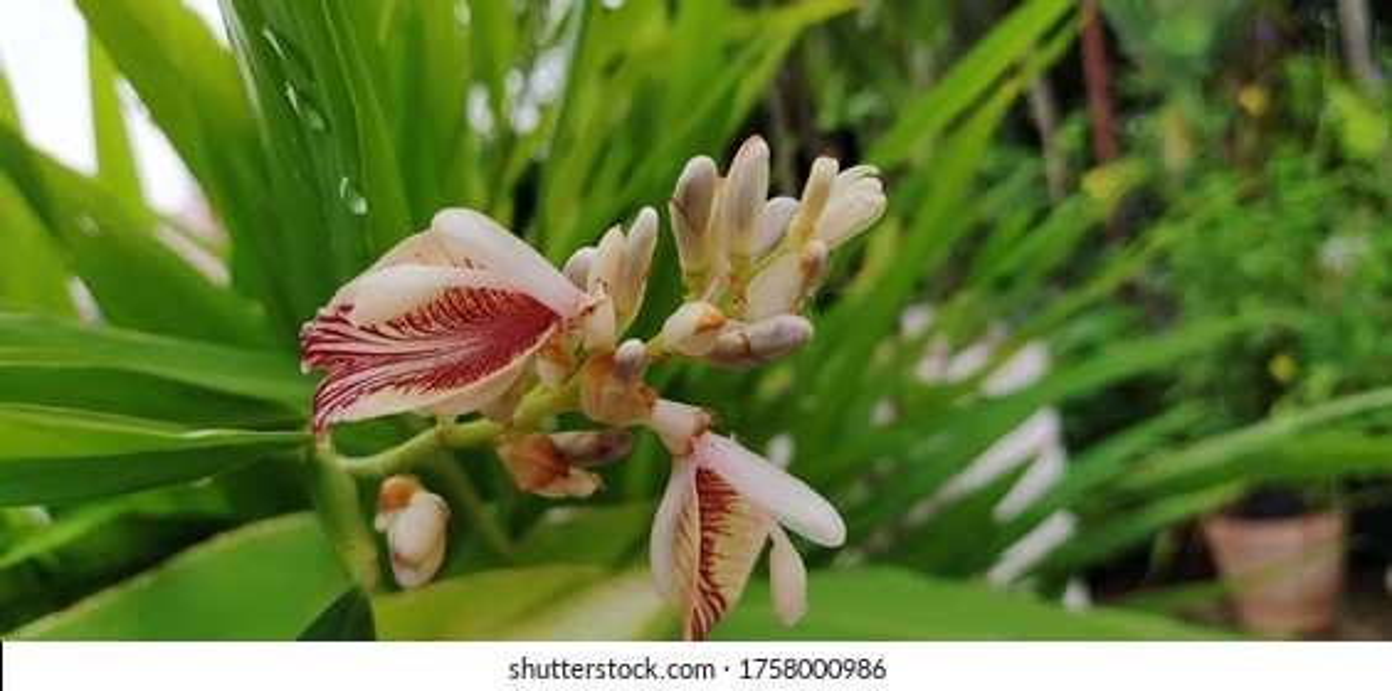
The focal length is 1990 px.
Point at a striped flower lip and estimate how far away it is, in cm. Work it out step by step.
Position in the image: (438, 324)
Edges: (314, 393), (556, 270)
Size in pixels = sqrt((556 - 314)^2 + (393 - 270)^2) = 271 px
True size ≈ 4.7 cm
Distance from the camera = focal length * true size / size in pixels = 1990 * 4.7 / 271 = 34.5 cm
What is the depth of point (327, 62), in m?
0.396
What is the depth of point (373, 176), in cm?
41.1
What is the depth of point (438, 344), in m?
0.345
